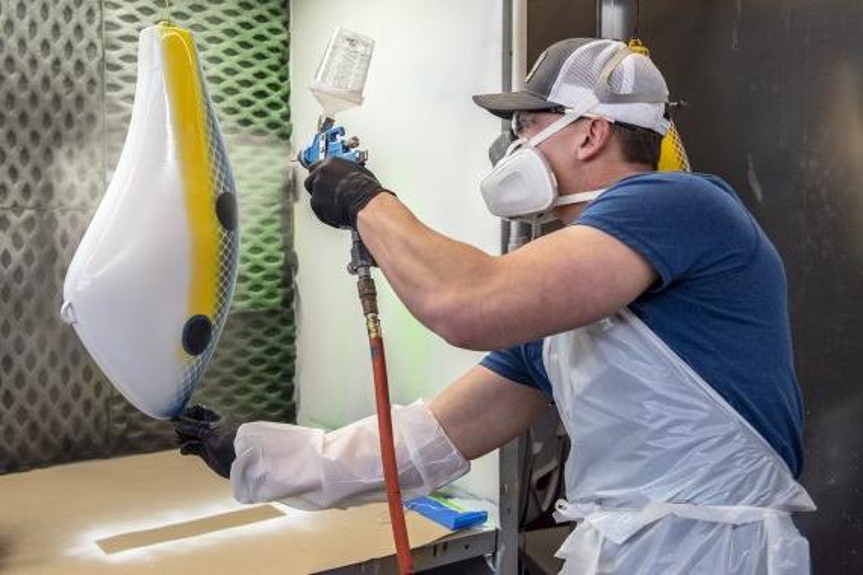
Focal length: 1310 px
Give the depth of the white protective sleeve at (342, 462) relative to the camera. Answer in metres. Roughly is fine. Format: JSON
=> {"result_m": 2.0}
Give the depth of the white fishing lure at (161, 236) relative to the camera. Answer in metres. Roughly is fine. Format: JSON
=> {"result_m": 1.8}
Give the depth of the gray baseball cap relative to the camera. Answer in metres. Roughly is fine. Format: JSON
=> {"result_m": 1.8}
